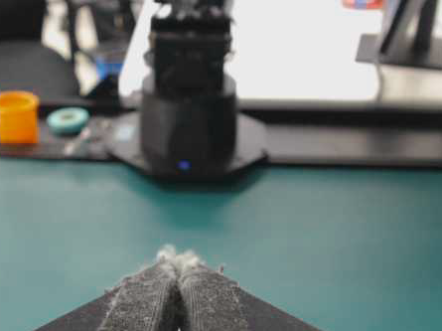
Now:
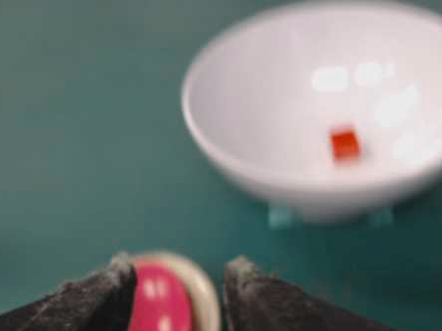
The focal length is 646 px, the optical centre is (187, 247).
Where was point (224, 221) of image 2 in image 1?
out of view
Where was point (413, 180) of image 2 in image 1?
out of view
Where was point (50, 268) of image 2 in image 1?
out of view
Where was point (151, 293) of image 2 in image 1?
out of view
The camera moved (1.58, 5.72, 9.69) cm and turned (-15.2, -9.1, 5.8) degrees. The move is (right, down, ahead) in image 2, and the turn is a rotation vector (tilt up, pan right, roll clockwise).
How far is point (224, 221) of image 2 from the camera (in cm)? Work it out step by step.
Match in image 1: out of view, so can't triangulate
Depth by eye: about 36.3 cm
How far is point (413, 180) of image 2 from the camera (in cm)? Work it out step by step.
Match in image 1: out of view, so can't triangulate
Depth by eye: about 28.4 cm
